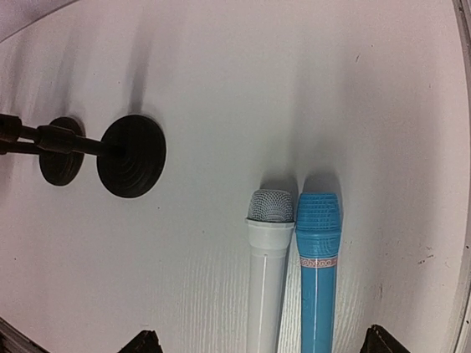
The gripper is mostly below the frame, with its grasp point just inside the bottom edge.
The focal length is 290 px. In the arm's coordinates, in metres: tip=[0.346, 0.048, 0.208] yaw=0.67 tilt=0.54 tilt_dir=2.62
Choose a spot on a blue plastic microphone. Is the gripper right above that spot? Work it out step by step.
Blue plastic microphone: at (319, 226)
Spot straight below the gripper: (301, 262)
Offset right in the picture ≈ 0.017 m
Offset up in the picture ≈ 0.035 m
Picture right, in the arm's axes = (cos(yaw), sin(yaw)) = (cos(0.67), sin(0.67)) = (0.784, 0.621)
Picture up, in the arm's axes = (-sin(yaw), cos(yaw)) = (-0.621, 0.784)
Move = offset right × picture right + offset up × picture up = 0.017 × (0.784, 0.621) + 0.035 × (-0.621, 0.784) = (-0.008, 0.038) m
Goal = tip + move = (0.346, 0.048) + (-0.008, 0.038) = (0.338, 0.086) m
Distance to move = √((-0.008)² + 0.038²) = 0.039 m
Lined up (within 0.02 m)? 0.039 ≥ 0.02, so no
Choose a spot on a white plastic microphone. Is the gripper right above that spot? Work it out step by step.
White plastic microphone: at (270, 217)
Spot straight below the gripper: (301, 262)
Offset right in the picture ≈ -0.028 m
Offset up in the picture ≈ 0.044 m
Picture right, in the arm's axes = (cos(yaw), sin(yaw)) = (cos(0.67), sin(0.67)) = (0.784, 0.621)
Picture up, in the arm's axes = (-sin(yaw), cos(yaw)) = (-0.621, 0.784)
Move = offset right × picture right + offset up × picture up = -0.028 × (0.784, 0.621) + 0.044 × (-0.621, 0.784) = (-0.049, 0.017) m
Goal = tip + move = (0.346, 0.048) + (-0.049, 0.017) = (0.297, 0.065) m
Distance to move = √((-0.049)² + 0.017²) = 0.052 m
Lined up (within 0.02 m)? 0.052 ≥ 0.02, so no
